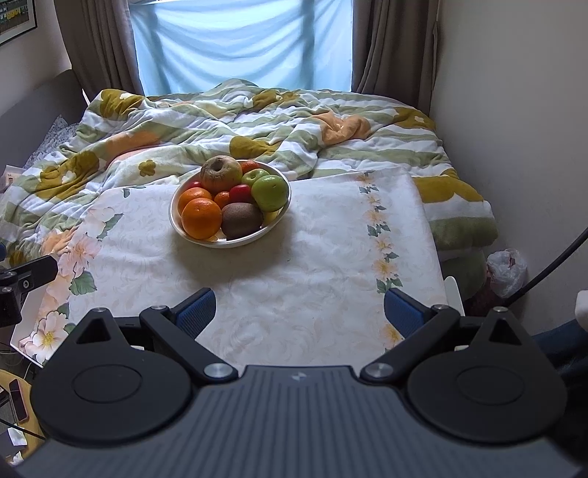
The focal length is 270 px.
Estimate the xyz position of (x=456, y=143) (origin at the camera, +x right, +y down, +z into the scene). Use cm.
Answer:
(70.7, -36.6, 102.9)

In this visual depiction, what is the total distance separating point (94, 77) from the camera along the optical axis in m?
1.138

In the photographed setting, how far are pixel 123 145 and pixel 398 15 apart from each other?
4.600 feet

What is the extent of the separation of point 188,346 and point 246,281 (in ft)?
0.975

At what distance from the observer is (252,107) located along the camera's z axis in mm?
1149

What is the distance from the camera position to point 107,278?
354 millimetres

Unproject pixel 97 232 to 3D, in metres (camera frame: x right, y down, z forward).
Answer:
(-0.376, 0.013, 0.419)

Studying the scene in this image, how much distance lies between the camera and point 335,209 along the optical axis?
44.7 cm

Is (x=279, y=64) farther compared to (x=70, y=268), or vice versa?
(x=279, y=64)

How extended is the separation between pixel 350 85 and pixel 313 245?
1433 millimetres

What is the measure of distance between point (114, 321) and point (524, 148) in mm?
958

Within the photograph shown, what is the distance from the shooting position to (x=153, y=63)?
1.324 meters

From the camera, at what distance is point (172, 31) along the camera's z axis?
119.4cm

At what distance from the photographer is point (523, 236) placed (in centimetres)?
63.4

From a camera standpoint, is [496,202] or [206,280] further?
[496,202]

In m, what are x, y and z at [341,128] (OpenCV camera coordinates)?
(0.163, -0.358, 0.958)

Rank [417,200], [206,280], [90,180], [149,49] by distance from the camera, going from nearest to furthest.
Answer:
[206,280], [417,200], [90,180], [149,49]

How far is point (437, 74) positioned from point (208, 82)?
130.8cm

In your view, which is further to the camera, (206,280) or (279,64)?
(279,64)

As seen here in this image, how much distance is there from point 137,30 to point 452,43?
68.43 inches

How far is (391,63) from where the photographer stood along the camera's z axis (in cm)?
121.4

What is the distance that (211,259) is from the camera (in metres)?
0.381

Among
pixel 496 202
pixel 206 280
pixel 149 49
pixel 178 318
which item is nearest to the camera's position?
pixel 178 318
